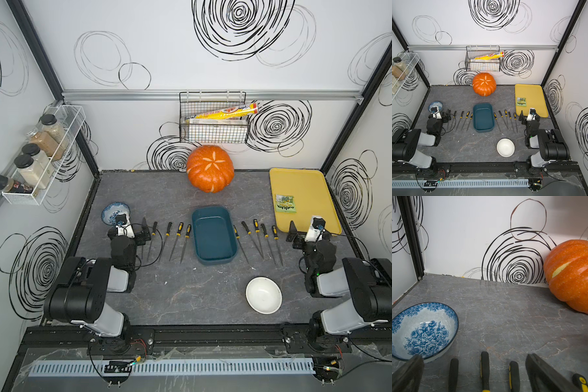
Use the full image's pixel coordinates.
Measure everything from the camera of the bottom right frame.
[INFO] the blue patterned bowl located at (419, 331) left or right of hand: Left.
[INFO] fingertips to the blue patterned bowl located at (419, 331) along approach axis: 11.0 centimeters.
